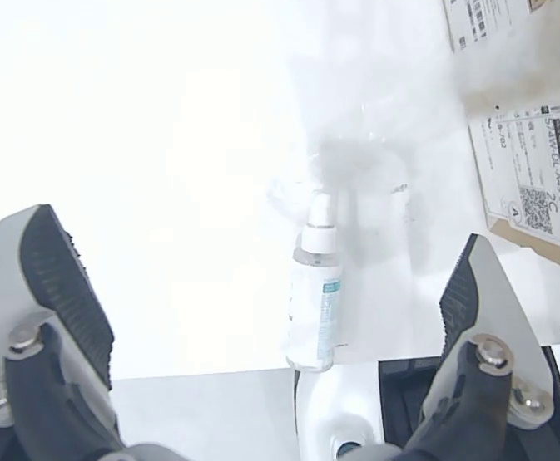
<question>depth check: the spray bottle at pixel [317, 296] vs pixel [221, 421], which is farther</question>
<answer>pixel [221, 421]</answer>
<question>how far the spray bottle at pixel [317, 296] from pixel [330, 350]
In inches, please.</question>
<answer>2.0</answer>
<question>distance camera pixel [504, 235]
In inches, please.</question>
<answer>11.5</answer>
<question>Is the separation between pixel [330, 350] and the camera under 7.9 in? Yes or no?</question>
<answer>No</answer>
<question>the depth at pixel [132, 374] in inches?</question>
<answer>14.1</answer>
